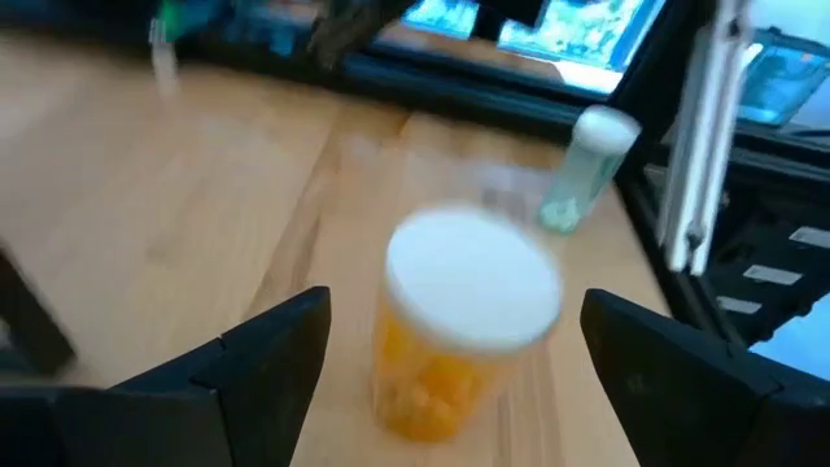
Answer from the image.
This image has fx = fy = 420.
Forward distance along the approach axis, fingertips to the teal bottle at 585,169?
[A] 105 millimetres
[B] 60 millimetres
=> A
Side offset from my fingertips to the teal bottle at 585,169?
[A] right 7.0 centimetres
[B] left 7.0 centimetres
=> A
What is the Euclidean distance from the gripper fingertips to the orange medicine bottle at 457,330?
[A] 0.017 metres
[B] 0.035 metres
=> A
